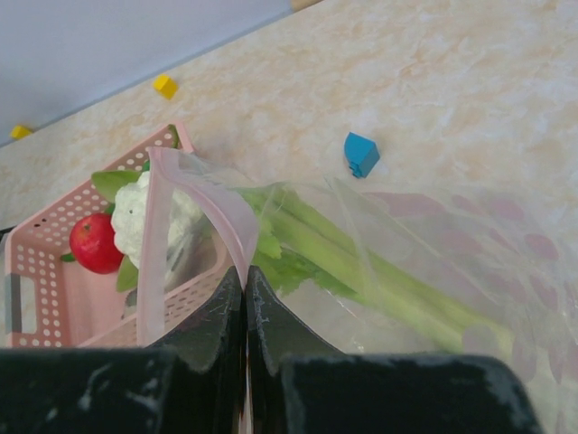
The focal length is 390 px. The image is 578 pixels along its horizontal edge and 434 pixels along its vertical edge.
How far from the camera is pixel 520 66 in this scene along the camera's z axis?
418mm

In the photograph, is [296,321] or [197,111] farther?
[197,111]

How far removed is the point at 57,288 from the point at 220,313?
51.9 centimetres

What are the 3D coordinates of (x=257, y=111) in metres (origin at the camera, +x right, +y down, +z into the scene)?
(-0.043, -0.142, 0.526)

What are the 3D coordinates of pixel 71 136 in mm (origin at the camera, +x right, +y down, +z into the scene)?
(-392, -146, 671)

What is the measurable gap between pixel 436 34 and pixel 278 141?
221 mm

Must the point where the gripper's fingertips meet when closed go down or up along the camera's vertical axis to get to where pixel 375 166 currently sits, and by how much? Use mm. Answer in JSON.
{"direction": "up", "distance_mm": 76}

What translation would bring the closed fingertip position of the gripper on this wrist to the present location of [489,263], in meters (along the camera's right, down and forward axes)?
(0.192, 0.019, 0.209)

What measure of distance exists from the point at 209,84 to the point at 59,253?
0.336 m

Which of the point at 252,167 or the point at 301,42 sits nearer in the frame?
the point at 252,167

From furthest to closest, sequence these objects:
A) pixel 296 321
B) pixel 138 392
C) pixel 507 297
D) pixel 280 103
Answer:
pixel 280 103 → pixel 507 297 → pixel 296 321 → pixel 138 392

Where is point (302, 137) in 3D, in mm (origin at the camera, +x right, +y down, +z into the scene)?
(15, -97, 483)

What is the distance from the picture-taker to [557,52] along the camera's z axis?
1.345 feet

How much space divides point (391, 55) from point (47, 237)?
51.6 cm

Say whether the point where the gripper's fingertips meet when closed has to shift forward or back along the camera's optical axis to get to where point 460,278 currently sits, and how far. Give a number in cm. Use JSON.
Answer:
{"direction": "forward", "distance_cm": 21.1}

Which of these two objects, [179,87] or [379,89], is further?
[179,87]

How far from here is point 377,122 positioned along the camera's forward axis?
17.83 inches

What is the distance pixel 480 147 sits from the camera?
0.400m

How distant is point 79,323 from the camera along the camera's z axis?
495mm

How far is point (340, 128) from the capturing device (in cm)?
46.8

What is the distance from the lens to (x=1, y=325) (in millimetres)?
551

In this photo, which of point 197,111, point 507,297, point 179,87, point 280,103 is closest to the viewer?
point 507,297

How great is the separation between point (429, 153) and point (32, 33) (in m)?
0.614

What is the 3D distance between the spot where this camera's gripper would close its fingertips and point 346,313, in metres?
0.255

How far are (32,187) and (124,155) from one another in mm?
320

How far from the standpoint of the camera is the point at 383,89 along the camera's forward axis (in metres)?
0.468

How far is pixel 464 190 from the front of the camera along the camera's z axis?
0.389m
